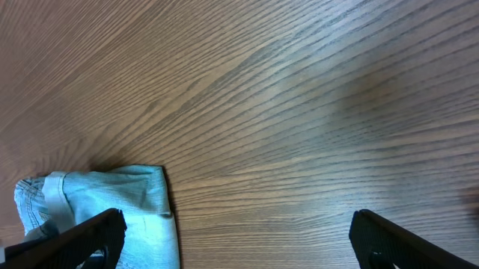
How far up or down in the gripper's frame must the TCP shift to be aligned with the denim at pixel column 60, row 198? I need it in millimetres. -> You'd move 158 mm down.
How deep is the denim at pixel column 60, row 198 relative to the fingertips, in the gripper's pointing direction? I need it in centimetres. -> Around 20.2 cm to go.
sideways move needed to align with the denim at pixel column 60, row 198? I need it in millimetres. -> Roughly 255 mm left.
